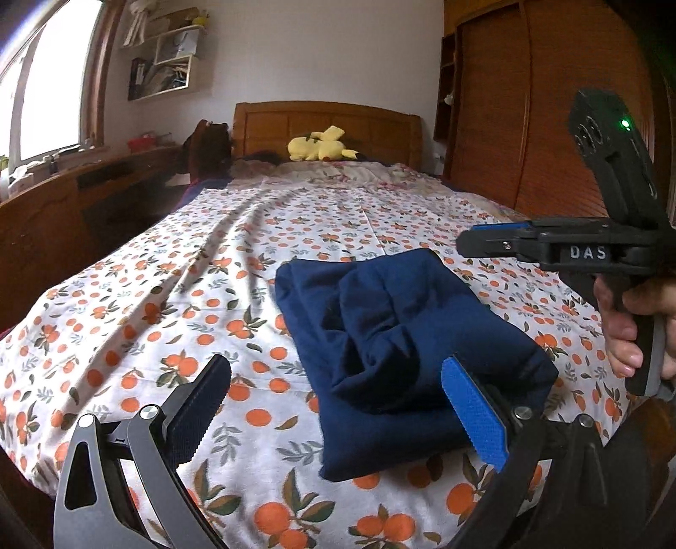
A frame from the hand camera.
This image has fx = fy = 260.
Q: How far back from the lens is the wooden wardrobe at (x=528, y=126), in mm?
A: About 844 mm.
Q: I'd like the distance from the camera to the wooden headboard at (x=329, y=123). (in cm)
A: The wooden headboard at (x=329, y=123) sits about 168.3 cm away.
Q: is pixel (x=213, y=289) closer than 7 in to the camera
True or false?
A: False
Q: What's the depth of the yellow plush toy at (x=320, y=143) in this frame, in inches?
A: 63.3 in or so.
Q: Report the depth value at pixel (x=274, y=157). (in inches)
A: I'd say 63.3 in.
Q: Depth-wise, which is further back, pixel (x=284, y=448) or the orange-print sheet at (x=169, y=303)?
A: The farther one is the orange-print sheet at (x=169, y=303).
